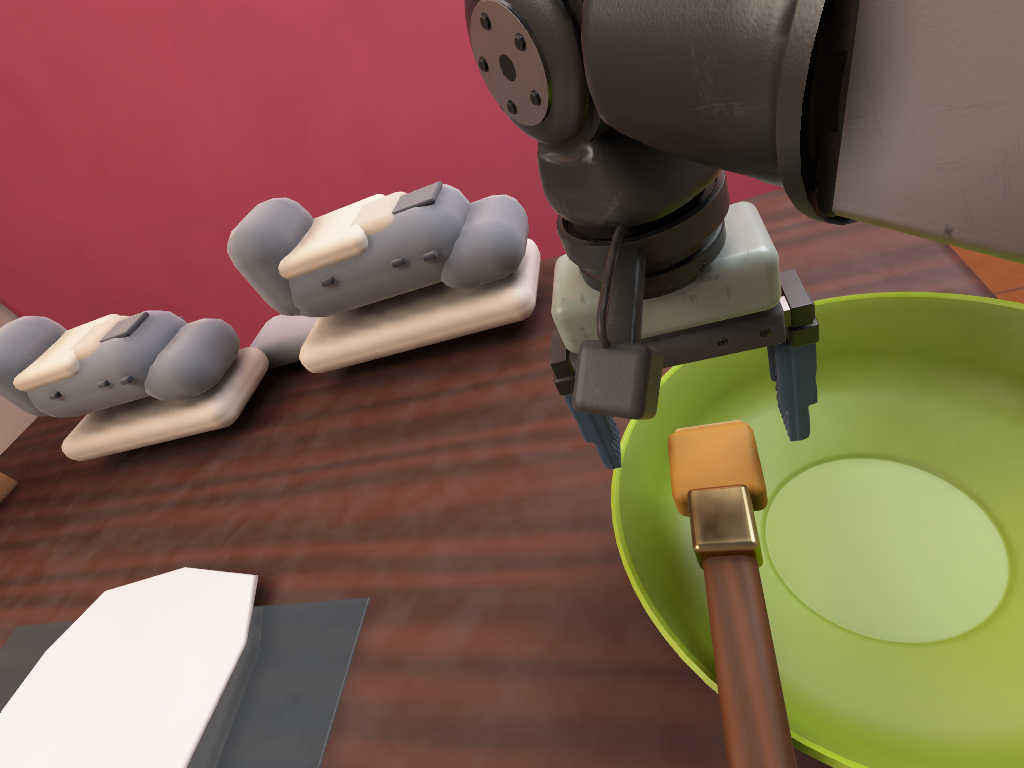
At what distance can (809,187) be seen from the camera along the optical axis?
0.399ft

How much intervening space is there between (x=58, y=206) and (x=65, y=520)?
1817 mm

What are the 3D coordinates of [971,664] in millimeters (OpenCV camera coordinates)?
(252, 154, 291)

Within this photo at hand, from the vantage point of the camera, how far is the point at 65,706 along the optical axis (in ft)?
1.71

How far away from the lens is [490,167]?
1.75 metres

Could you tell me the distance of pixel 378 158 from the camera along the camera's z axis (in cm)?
176.6

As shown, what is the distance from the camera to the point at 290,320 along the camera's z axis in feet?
2.93

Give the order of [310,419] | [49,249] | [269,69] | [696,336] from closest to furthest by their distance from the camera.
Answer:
[696,336] → [310,419] → [269,69] → [49,249]

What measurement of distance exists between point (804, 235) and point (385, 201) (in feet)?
1.64

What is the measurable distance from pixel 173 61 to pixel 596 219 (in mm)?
1999

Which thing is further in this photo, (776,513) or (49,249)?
(49,249)

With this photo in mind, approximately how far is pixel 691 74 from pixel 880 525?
366 mm

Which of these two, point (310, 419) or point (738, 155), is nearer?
point (738, 155)

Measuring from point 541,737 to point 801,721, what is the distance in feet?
0.57

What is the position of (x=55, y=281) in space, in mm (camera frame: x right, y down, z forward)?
(-1977, -444, 2300)

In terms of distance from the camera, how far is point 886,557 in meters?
0.35

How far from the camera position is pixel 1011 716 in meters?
0.26

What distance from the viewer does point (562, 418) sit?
563 millimetres

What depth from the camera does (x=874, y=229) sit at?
0.58 m

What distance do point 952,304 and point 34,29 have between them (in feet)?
7.73

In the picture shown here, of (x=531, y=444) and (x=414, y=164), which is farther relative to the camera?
(x=414, y=164)

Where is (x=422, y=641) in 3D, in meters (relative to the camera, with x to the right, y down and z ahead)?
(-0.075, 0.217, 0.447)

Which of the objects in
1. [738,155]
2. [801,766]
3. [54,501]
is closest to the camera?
[738,155]
